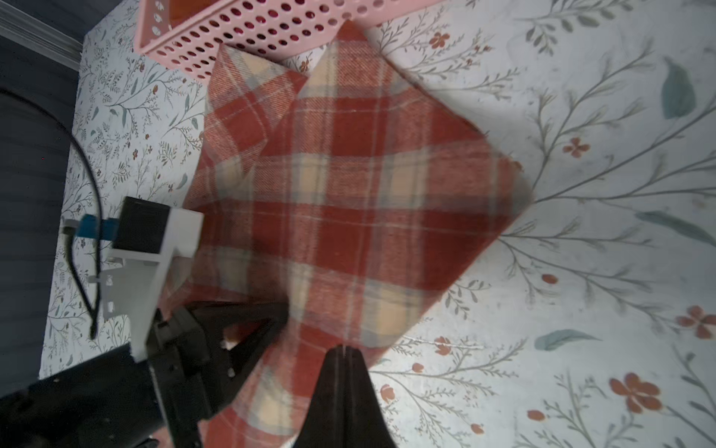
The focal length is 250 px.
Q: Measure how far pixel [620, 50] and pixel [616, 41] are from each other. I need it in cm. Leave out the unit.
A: 0.7
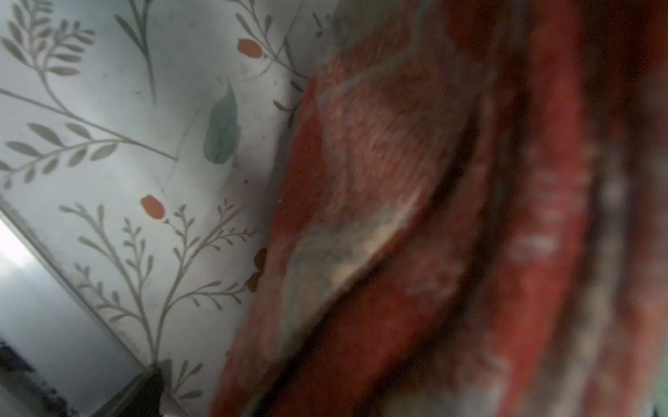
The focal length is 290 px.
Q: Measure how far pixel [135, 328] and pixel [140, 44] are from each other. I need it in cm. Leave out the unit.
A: 8.9
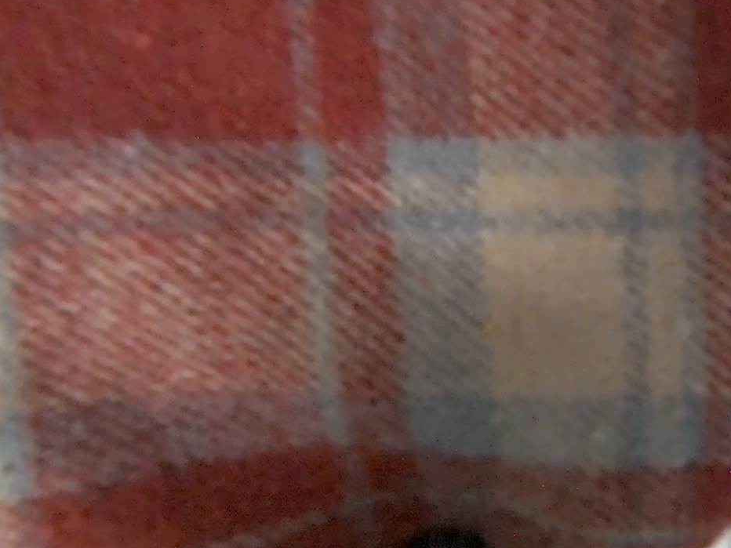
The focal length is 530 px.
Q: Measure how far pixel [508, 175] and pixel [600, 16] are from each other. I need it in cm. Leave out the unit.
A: 2.2
